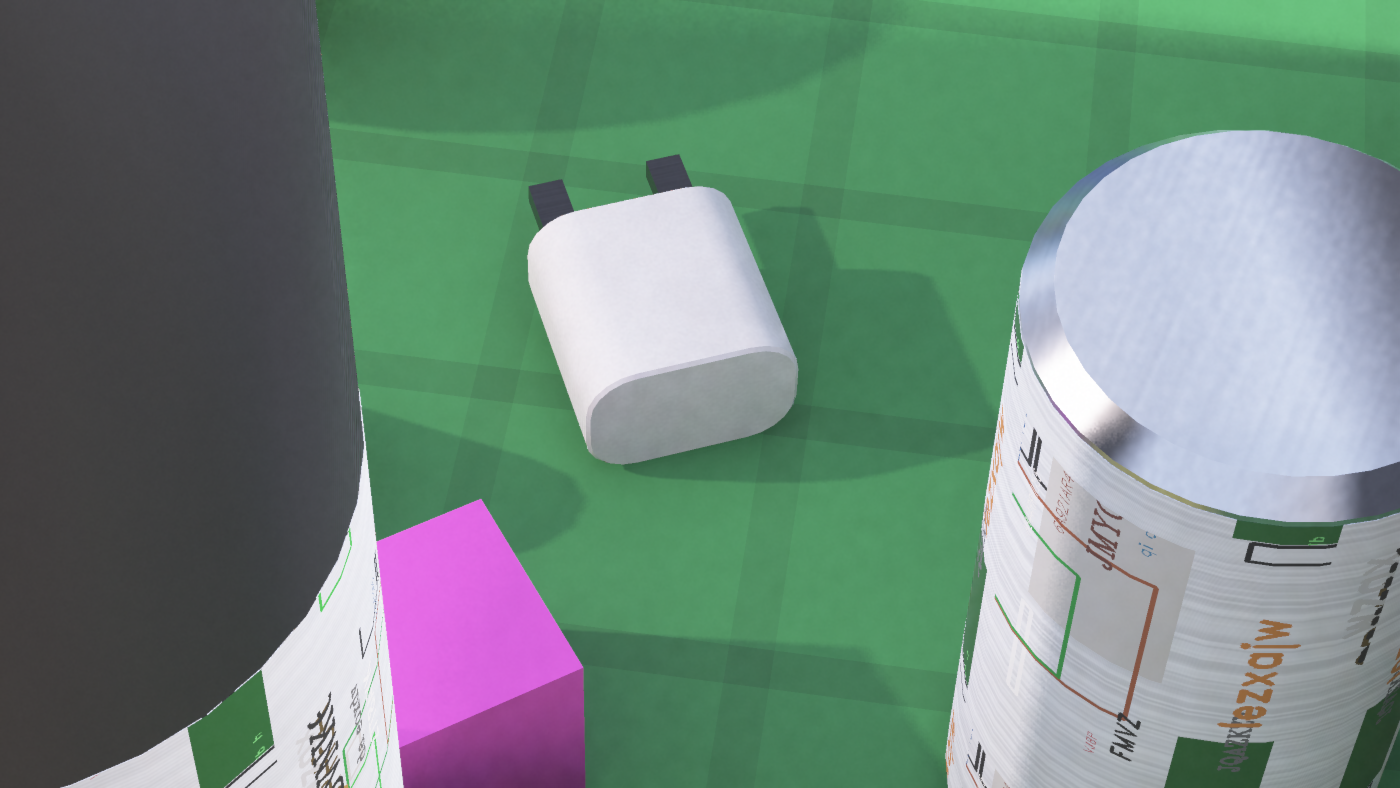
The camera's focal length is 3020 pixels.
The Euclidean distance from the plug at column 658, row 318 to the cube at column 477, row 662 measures eight centimetres.
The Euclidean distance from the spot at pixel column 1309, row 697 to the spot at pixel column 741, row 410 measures fourteen centimetres.
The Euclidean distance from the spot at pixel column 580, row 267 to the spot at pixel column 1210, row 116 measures thirteen centimetres.
